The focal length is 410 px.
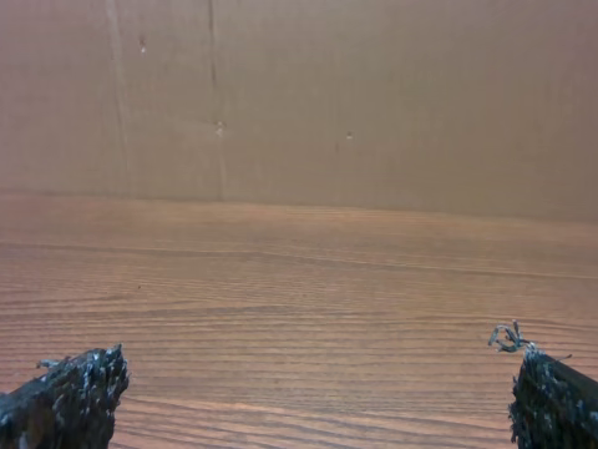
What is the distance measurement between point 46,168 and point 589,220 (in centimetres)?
85.5

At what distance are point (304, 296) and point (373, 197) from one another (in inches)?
10.05

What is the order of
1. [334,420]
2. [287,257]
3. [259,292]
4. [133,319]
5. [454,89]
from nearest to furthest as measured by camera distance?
[334,420]
[133,319]
[259,292]
[287,257]
[454,89]

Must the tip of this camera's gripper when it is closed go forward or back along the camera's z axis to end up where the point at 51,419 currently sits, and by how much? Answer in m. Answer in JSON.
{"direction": "back", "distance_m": 0.021}

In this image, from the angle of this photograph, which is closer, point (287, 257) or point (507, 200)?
point (287, 257)

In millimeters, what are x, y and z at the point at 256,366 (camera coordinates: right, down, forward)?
(-35, 116, 334)

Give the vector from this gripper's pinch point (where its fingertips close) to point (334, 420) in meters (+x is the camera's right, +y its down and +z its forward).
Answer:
(0.020, 0.106, 0.192)

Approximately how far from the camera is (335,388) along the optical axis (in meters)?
0.314

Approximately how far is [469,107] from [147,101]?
1.504ft

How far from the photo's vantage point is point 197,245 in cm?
51.8

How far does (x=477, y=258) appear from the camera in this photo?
1.622 ft

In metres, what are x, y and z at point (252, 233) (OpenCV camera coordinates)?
(-0.061, 0.012, 0.547)

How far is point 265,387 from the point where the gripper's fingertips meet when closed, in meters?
0.241

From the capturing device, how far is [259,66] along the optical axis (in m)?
0.558

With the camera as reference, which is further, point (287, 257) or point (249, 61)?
point (249, 61)

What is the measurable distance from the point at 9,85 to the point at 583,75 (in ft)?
2.649

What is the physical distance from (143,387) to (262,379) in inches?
3.54

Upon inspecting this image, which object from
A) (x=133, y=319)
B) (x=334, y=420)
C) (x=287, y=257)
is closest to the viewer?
(x=334, y=420)

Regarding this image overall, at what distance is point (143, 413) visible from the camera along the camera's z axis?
11.61 inches

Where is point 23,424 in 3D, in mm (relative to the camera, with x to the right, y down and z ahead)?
(-44, 32, 67)

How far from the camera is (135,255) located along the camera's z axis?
494mm

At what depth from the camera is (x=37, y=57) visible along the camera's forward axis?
0.583 meters

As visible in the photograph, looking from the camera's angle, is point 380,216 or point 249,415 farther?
point 380,216

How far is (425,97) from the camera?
0.552 meters

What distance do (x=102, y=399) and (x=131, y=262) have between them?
419 millimetres

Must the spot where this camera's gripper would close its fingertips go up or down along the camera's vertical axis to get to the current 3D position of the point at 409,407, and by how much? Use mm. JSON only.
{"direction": "down", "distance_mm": 102}

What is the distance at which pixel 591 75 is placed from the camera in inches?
20.38
